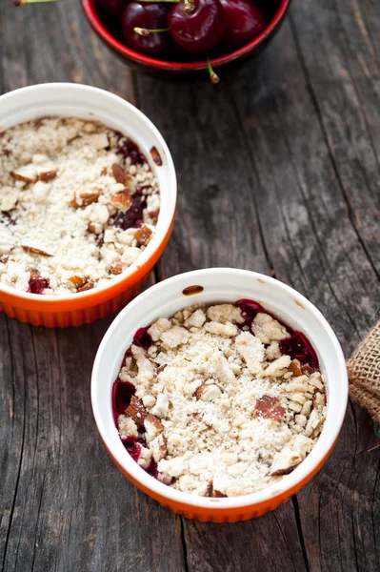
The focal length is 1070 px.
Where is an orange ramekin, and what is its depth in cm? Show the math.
Location: (210, 295)
Opposite edges: (210, 268), (232, 521)
Size in pixels = √((232 - 210)² + (521 - 268)²) = 254 px
Physical size ≈ 10.1 cm
Distance from the camera = focal length × physical size / size in pixels = 1070 × 10.1 / 254 = 42.5 cm
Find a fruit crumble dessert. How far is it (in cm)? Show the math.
Location: (219, 398)
Opposite edges: (112, 406), (324, 393)
Size in pixels = √((324 - 112)² + (406 - 393)²) = 212 px
Physical size ≈ 8.4 cm
Distance from the camera = focal length × physical size / size in pixels = 1070 × 8.4 / 212 = 42.4 cm
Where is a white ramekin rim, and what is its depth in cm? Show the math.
Location: (244, 499)
Opposite edges: (93, 371), (341, 424)
Size in pixels = √((341 - 93)² + (424 - 371)²) = 254 px
Physical size ≈ 9.5 cm
Distance from the camera = focal length × physical size / size in pixels = 1070 × 9.5 / 254 = 40.0 cm
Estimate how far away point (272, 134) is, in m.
0.518
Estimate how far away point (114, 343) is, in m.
0.430
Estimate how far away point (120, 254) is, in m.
0.455
